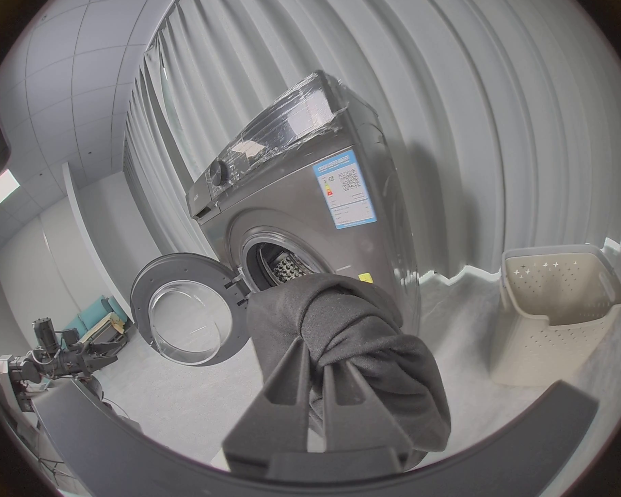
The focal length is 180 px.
Operator: i need the depth for the surface at (228, 323)
[centimetres]
Robot: ~57.9 centimeters
Operator: How far is the surface at (206, 211) from me, looking through this camera, in centimetres?
Robot: ~49.4 centimeters
Operator: Of the surface at (211, 122) and the surface at (218, 186), which lies nearer to the camera?
Robot: The surface at (218, 186)
Operator: How far off is the surface at (260, 268) from whoever took this picture, in centimetres?
Robot: ~60.6 centimeters
Operator: How far is the surface at (159, 307) from me, looking through this camera, in centimetres?
Robot: ~47.5 centimeters
